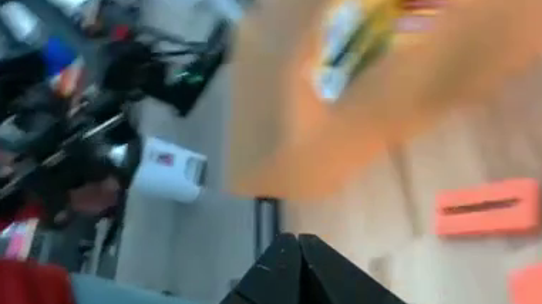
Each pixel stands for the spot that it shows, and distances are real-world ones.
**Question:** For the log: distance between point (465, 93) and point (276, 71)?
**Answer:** It's about 202mm.

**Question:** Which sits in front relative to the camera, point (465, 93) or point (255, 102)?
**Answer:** It looks like point (465, 93) is nearer.

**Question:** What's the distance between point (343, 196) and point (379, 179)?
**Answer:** Roughly 37mm in a straight line.

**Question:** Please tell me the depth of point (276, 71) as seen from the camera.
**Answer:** About 427mm from the camera.

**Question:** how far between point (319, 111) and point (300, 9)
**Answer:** About 98mm apart.

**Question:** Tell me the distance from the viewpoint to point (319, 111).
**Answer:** Maybe 387mm.

